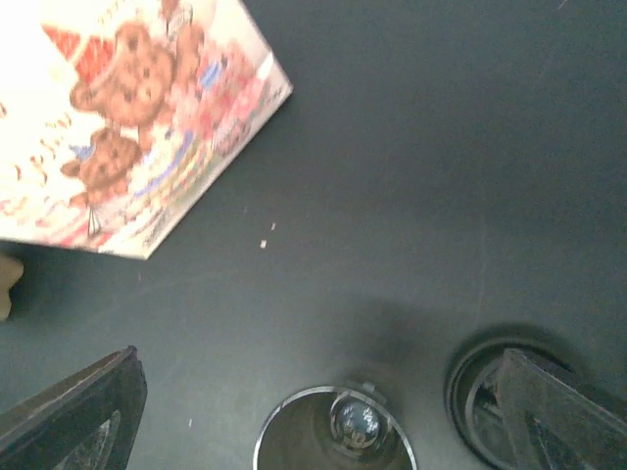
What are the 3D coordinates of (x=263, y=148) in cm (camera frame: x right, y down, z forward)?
(-4.2, -8.0, 34.9)

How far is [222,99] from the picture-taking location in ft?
0.924

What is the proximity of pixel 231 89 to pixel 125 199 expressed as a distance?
0.112 m

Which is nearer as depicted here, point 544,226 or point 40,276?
point 544,226

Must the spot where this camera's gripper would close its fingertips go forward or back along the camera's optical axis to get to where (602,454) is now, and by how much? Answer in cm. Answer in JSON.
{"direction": "back", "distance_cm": 3.5}

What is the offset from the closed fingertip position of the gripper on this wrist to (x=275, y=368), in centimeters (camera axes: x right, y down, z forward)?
(-3.0, 7.5, 21.7)

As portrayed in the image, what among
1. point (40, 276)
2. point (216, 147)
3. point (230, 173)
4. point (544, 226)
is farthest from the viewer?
point (40, 276)

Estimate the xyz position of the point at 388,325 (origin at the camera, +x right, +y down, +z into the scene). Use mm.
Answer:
(61, 69, 295)

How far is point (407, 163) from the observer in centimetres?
31.1

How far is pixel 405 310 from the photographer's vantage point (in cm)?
29.3

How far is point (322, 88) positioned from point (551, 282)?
0.241 metres

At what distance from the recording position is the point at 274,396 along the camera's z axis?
0.309 metres

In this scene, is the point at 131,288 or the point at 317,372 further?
the point at 131,288

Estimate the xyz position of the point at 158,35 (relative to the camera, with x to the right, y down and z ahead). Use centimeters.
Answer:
(-8.3, -11.1, 20.9)

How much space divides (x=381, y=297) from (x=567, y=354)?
131 mm

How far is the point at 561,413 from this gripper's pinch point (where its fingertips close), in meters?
0.051

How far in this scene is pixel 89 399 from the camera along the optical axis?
0.239ft

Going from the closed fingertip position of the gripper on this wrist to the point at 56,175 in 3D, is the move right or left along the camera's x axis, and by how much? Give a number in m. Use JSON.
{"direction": "left", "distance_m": 0.151}

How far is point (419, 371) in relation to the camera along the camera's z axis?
0.929 ft

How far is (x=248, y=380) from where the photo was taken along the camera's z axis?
0.317 meters

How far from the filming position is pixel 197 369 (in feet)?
1.087

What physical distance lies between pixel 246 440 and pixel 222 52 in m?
0.293

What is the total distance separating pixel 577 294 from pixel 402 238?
126 millimetres

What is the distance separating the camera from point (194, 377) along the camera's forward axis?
0.331 meters

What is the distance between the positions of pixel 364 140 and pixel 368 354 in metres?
0.175

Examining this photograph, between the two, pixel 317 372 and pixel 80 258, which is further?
pixel 80 258

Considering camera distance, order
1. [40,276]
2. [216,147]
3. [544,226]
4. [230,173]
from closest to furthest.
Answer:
1. [544,226]
2. [216,147]
3. [230,173]
4. [40,276]
